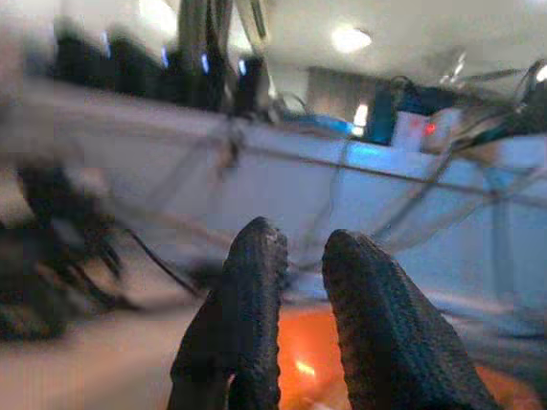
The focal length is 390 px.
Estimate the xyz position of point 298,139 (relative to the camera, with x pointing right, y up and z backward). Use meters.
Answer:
(0.037, 0.096, -0.570)

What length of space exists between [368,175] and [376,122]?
10.1 cm

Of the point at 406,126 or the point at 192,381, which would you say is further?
the point at 406,126

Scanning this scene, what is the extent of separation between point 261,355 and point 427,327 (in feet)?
0.093

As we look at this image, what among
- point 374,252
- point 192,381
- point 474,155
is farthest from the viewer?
point 474,155

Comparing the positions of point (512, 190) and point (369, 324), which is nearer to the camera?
point (369, 324)

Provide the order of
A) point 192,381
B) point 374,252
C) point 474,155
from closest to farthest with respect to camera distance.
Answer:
point 192,381 < point 374,252 < point 474,155

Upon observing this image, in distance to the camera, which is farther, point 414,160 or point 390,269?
point 414,160

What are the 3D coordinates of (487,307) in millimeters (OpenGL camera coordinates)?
(311, -149, -556)

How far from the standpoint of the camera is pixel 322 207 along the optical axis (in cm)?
58.2

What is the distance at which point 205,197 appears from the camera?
1.953ft

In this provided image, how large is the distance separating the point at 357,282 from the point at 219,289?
28mm

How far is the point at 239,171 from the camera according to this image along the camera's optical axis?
588mm

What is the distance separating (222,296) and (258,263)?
11mm

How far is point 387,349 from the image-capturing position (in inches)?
2.47

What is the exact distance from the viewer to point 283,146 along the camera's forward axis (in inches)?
22.52

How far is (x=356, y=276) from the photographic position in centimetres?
8.0

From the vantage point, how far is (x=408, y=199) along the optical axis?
0.564 metres

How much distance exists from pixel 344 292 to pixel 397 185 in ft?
1.686

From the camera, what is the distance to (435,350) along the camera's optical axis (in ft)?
0.199

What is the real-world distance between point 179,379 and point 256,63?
588 millimetres

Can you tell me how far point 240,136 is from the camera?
22.70 inches

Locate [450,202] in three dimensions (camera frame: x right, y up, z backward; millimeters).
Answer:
(258, 3, -560)
